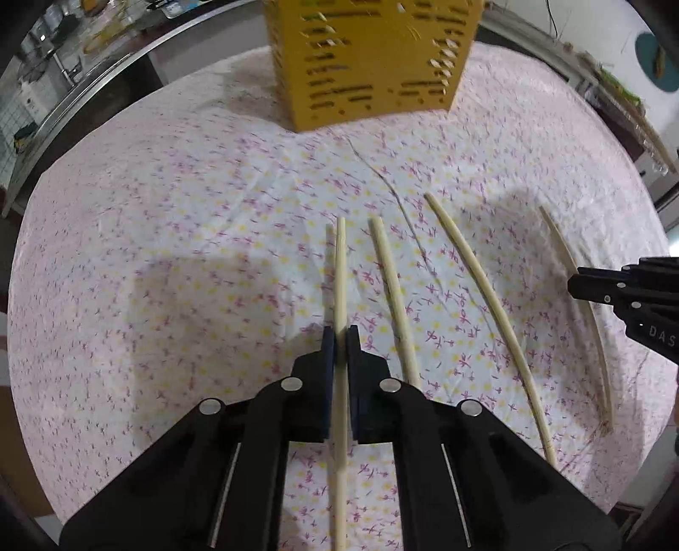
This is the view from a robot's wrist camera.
<question>What's the distance from my viewpoint to the tablecloth near <170, 233>?</question>
<answer>Maybe 14.9 centimetres.</answer>
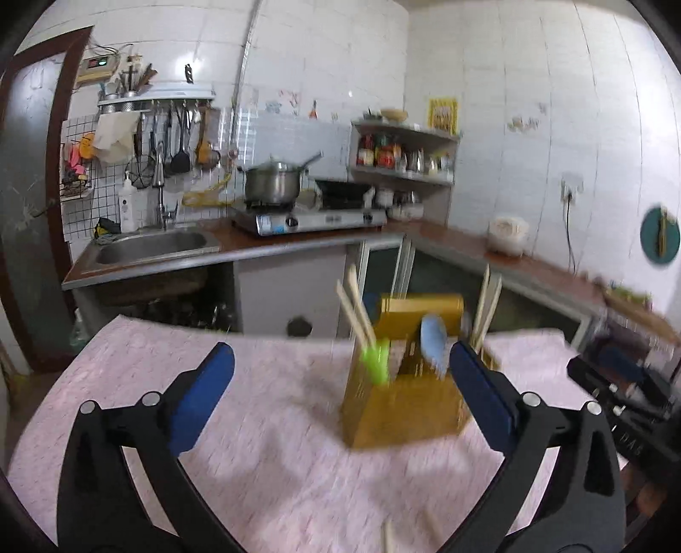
<question>What's the distance from my viewpoint to point <469, 193>?</question>
<answer>Maybe 159.8 centimetres.</answer>
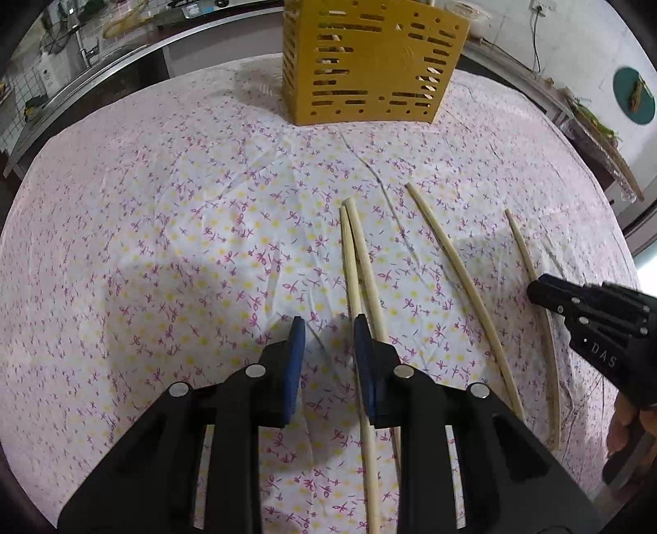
<question>What's the distance from my viewpoint to point <507, 359>?</question>
<answer>Maybe 13.2 centimetres.</answer>
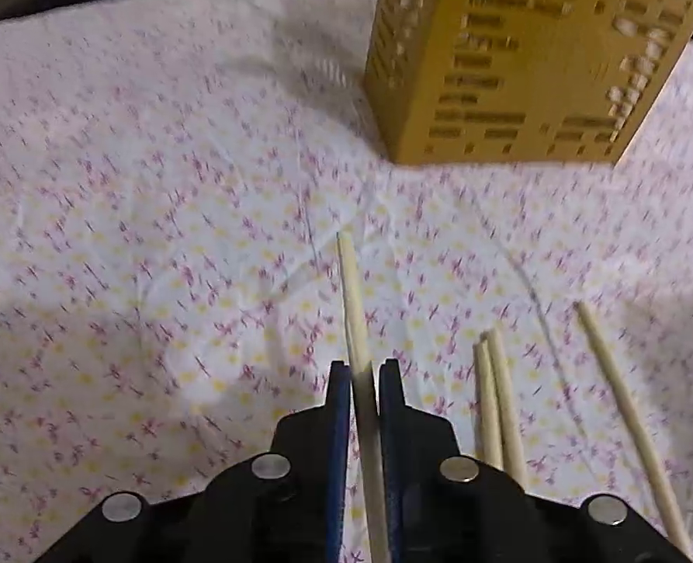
<question>What's the distance from my viewpoint to the yellow slotted utensil holder near <525, 57>?</question>
<answer>Maybe 18.7 centimetres.</answer>
